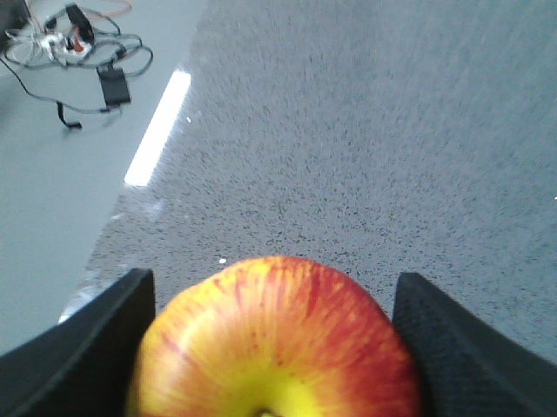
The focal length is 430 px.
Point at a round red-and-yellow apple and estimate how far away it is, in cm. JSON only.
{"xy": [277, 336], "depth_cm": 9.1}
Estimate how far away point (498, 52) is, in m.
0.689
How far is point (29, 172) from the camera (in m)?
1.566
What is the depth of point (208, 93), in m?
0.586
